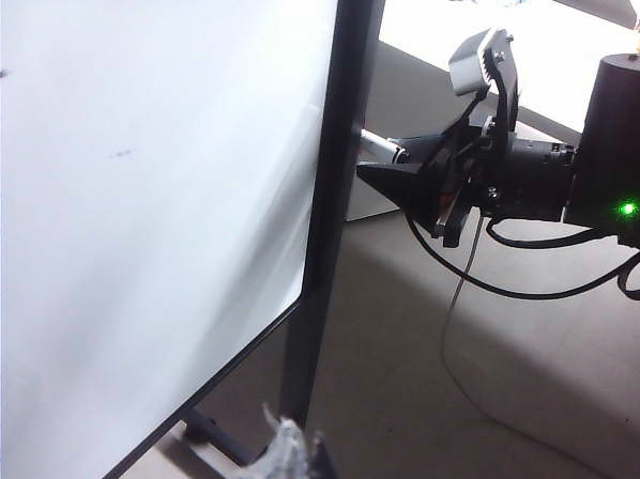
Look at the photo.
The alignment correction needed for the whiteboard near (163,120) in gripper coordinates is 3 in left and 1 in up.
